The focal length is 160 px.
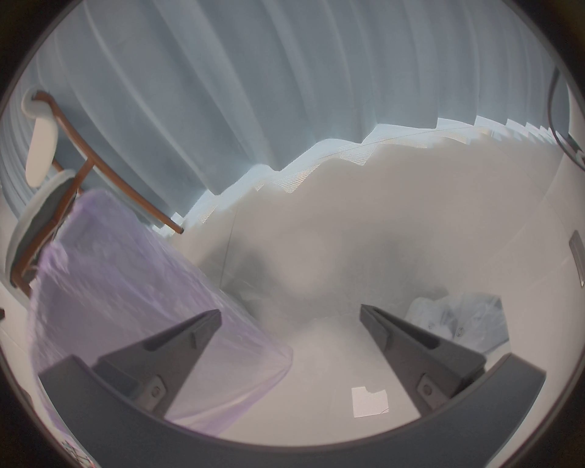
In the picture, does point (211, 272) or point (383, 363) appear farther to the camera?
point (211, 272)

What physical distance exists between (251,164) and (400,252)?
0.467 meters

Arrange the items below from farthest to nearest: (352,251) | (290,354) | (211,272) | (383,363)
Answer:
1. (211,272)
2. (352,251)
3. (290,354)
4. (383,363)

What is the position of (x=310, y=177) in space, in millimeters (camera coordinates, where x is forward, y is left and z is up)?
(418, -52, 156)

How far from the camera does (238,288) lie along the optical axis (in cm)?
29.8

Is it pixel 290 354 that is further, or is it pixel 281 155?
pixel 281 155

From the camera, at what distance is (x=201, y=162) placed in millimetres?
386

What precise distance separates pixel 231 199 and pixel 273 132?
0.277m

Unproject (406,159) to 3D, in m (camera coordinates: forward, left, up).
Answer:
(0.313, -0.283, 0.183)

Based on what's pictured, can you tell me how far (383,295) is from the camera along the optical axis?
0.626 feet

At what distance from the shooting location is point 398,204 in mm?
259

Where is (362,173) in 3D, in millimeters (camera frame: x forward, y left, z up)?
(347, -169, 146)

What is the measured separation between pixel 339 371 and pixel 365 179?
362 mm

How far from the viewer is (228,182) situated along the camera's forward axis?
1.570ft

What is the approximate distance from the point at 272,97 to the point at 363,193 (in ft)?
0.977

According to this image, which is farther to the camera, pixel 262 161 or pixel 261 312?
pixel 262 161

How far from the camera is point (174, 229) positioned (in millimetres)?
513

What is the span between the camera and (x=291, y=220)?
1.148 ft

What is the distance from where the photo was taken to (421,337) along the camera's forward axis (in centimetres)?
4.9

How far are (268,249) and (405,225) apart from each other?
0.263 metres

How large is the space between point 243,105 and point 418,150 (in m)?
0.441

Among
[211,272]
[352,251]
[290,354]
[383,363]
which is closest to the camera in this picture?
[383,363]

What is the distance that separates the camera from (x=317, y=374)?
0.164 meters
